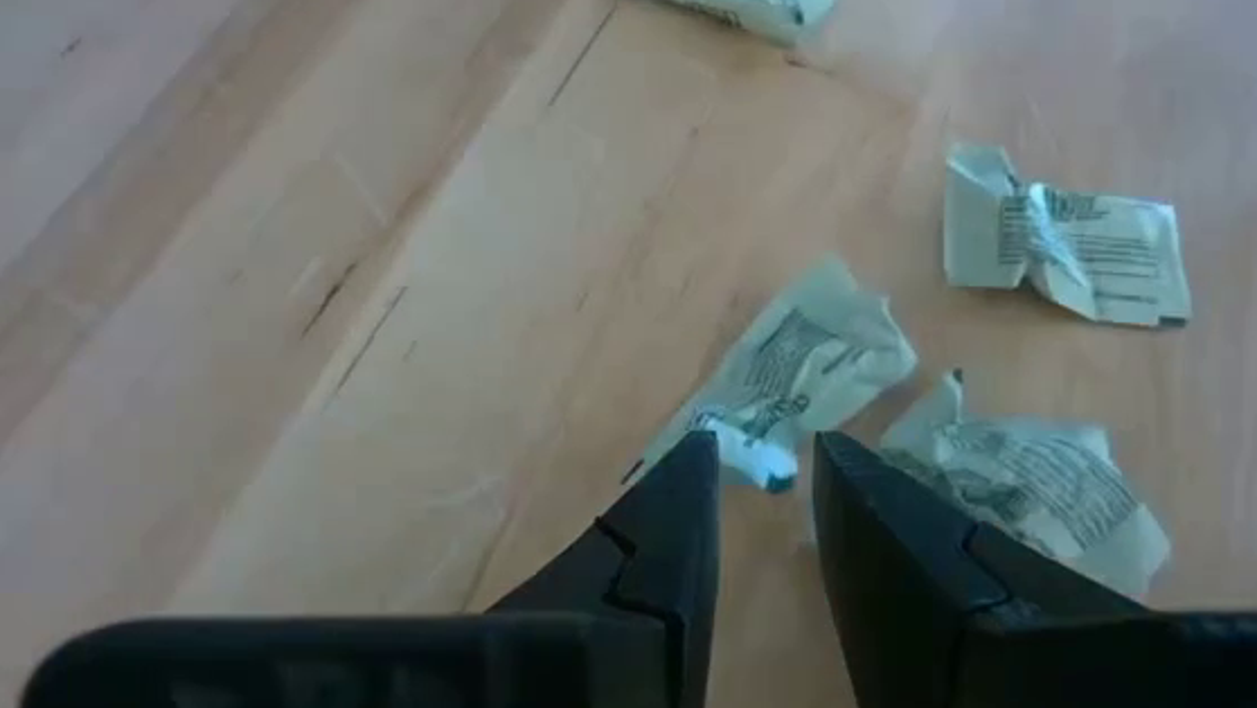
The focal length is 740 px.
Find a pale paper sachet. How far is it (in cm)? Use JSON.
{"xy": [1089, 244], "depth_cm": 15.1}
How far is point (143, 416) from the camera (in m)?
0.136
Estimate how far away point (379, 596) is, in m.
0.124
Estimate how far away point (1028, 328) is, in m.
0.148
